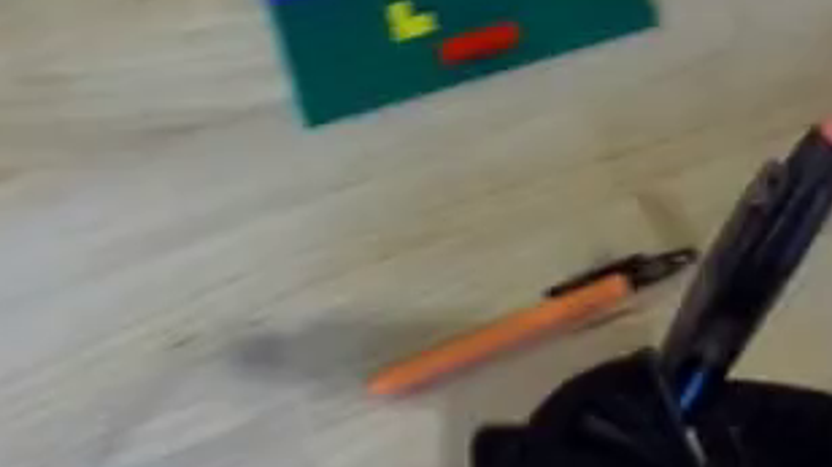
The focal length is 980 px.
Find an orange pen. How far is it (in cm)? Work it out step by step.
Position in the image: (606, 287)
Edge pixels: (372, 388), (692, 251)
Size in the image = √((692 - 372)² + (388 - 251)²) = 348 px
Actual size ≈ 14.5 cm
Depth = focal length × actual size / size in the image = 980 × 14.5 / 348 = 40.8 cm
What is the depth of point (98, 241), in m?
0.401
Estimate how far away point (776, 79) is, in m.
0.435
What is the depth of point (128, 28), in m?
0.415
